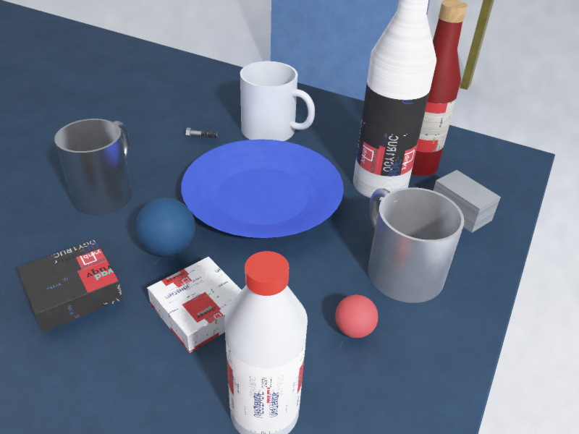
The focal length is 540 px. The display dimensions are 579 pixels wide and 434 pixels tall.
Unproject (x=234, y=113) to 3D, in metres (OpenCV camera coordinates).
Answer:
(-0.089, -0.168, 0.886)

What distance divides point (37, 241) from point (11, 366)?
0.574 ft

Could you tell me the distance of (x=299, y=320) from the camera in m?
0.40

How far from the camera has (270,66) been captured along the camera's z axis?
32.58 inches

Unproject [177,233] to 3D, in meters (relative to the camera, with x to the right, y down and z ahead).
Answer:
(-0.122, 0.019, 0.596)

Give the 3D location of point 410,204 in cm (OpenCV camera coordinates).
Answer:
(13.6, -1.4, 61.3)

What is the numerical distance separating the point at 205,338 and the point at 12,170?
408 mm

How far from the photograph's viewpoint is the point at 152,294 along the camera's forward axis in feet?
1.82

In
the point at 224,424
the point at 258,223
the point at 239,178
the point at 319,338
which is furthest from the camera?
the point at 239,178

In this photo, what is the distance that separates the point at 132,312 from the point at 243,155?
0.29 metres

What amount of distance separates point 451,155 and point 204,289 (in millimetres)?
450

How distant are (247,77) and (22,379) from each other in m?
0.51

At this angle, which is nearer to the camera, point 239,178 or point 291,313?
point 291,313

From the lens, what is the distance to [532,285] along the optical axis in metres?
1.53

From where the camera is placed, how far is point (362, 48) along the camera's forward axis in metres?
2.14

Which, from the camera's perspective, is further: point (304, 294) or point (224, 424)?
point (304, 294)

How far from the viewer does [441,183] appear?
0.70 meters

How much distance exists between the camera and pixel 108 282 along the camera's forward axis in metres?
0.56

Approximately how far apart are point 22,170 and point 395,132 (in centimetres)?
50.5

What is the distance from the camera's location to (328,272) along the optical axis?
62.4cm

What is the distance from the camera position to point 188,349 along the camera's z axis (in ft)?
1.74

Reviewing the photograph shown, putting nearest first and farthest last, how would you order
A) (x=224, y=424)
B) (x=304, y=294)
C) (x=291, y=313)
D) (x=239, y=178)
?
1. (x=291, y=313)
2. (x=224, y=424)
3. (x=304, y=294)
4. (x=239, y=178)
